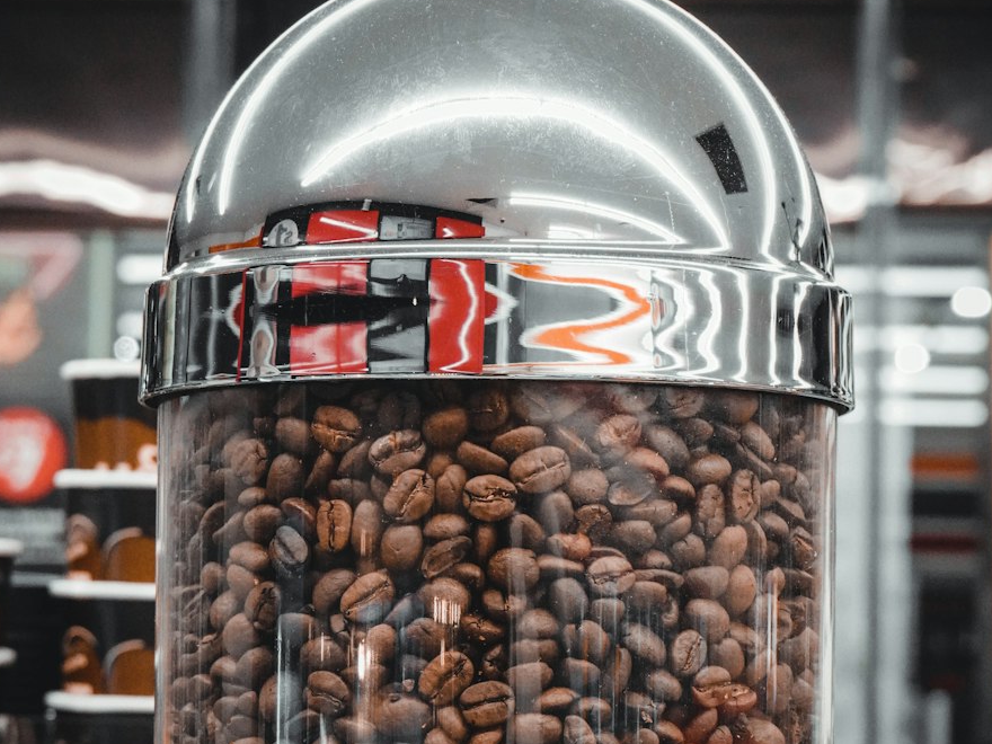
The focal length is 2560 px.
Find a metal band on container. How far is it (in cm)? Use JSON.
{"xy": [497, 319], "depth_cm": 51.5}
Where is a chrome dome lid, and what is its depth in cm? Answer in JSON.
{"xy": [510, 176], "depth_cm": 52.0}
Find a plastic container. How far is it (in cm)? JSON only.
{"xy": [487, 716], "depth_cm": 51.5}
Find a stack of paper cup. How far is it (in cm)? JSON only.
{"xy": [109, 694], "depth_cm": 87.2}
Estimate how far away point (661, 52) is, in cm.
54.5
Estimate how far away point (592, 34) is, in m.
0.542
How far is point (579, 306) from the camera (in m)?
0.517
